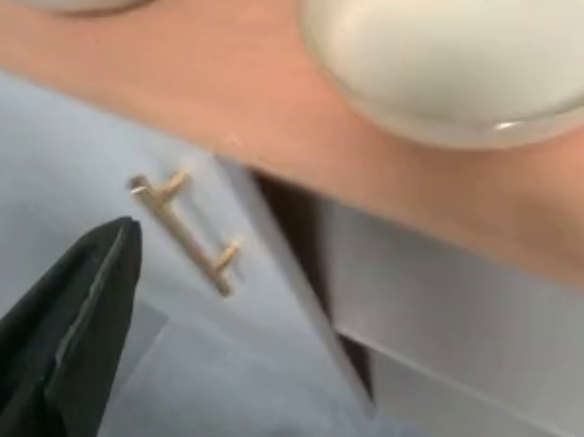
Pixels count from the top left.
What's the depth of the dish @ column 494, row 6 in this frame? Give it in m.
Answer:
0.262 m.
Need depth of the spot at column 238, row 45 from the camera. Give it in m.
Answer:
0.289 m.
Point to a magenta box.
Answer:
Magenta box not found.
From the camera's point of view, which is nearer: the spot at column 309, row 420 or the spot at column 168, row 330?
Answer:
The spot at column 309, row 420.
